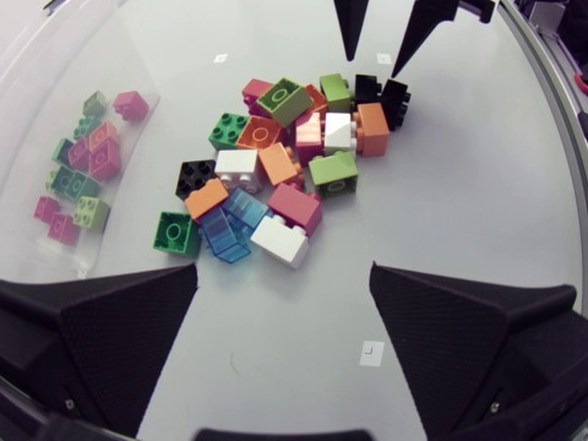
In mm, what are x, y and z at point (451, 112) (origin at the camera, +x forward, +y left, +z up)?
(224, -155, 102)

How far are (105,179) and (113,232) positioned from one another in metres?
0.054

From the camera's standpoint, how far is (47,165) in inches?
5.98

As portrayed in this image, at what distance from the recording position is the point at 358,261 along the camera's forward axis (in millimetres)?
197

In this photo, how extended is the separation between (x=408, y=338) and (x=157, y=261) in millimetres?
210

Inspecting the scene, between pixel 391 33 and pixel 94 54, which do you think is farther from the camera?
pixel 391 33

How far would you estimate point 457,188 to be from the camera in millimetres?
201

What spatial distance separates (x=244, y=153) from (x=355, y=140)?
0.277ft

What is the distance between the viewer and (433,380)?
0.200 feet

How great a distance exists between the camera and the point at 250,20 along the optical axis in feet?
1.034

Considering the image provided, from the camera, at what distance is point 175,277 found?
8.4 cm

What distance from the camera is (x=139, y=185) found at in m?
0.248

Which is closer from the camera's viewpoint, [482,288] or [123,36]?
[482,288]

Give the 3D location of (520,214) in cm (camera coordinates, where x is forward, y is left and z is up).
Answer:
(18.4, -19.8, 0.0)

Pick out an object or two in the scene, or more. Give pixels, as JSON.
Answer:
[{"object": "container", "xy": [18, 146]}]

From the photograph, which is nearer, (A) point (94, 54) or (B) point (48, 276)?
(A) point (94, 54)

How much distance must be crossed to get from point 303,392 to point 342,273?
0.093 m

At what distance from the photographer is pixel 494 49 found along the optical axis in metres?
0.244
